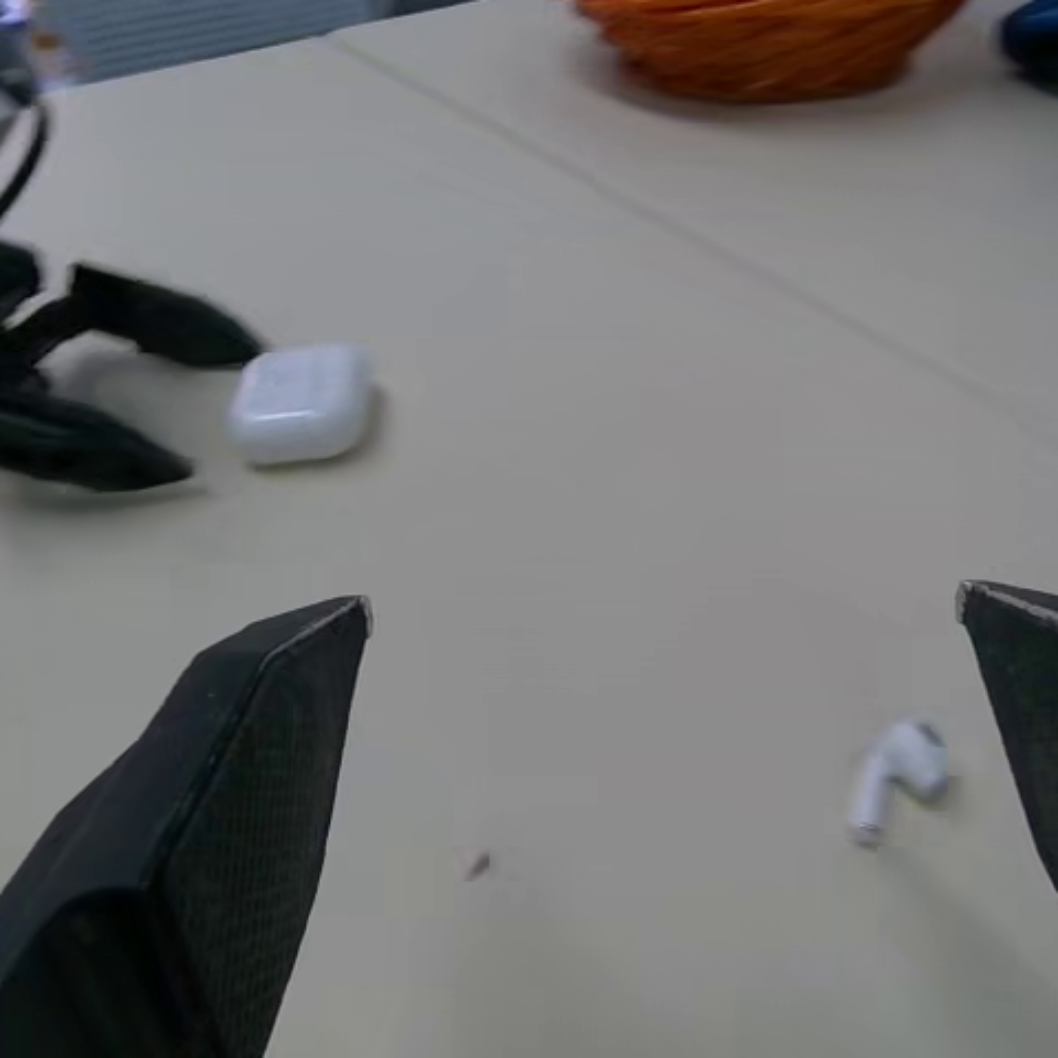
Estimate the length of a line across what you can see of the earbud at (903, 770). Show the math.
Real size ≈ 2.5 cm
Edges: (848, 812), (942, 742)
Size in the image = sqrt((942 - 848)^2 + (812 - 742)^2) = 117 px
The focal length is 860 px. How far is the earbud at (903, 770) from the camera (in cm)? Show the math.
Distance from the camera = focal length * real size / size in the image = 860 * 2.5 / 117 = 18.4 cm
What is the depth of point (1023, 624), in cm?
9.0
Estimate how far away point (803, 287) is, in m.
0.34
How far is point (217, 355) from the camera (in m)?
0.33
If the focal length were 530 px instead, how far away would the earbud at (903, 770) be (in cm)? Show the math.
Distance from the camera = focal length * real size / size in the image = 530 * 2.5 / 117 = 11.3 cm
